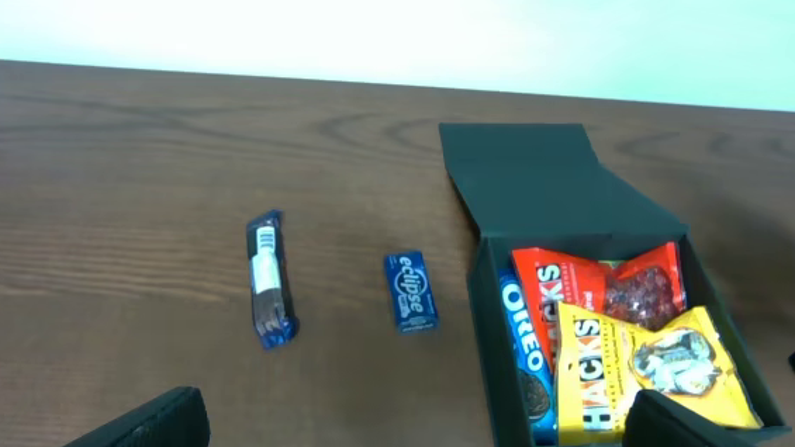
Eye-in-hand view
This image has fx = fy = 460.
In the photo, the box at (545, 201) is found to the right of the gripper.
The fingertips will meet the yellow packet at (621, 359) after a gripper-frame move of 165 millimeters right, 162 millimeters down and 215 millimeters forward.
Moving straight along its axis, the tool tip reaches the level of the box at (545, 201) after 380 millimeters.
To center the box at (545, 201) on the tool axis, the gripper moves 138 millimeters right and 90 millimeters down.
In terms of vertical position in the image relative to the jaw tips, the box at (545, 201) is further up.
